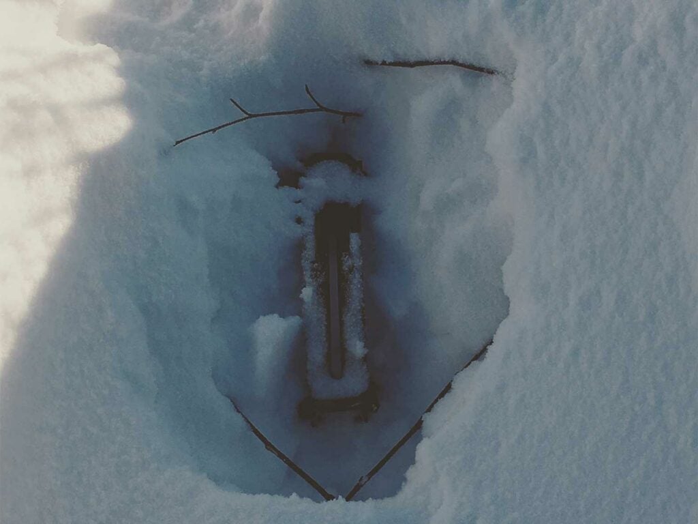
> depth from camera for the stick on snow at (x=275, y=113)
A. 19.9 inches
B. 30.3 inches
B. 30.3 inches
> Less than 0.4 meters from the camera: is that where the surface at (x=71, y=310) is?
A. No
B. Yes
A. No
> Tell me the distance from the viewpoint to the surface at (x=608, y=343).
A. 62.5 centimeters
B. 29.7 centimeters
A. 62.5 centimeters
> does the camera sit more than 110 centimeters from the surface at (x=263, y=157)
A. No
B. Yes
A. No
